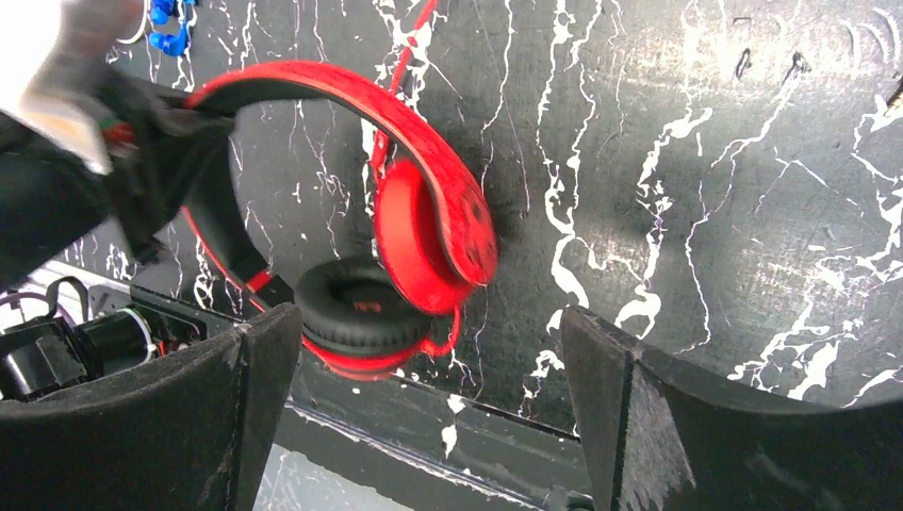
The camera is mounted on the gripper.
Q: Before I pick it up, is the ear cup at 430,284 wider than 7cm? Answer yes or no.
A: no
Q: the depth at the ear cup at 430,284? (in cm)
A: 23.4cm
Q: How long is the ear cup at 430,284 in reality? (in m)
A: 0.078m
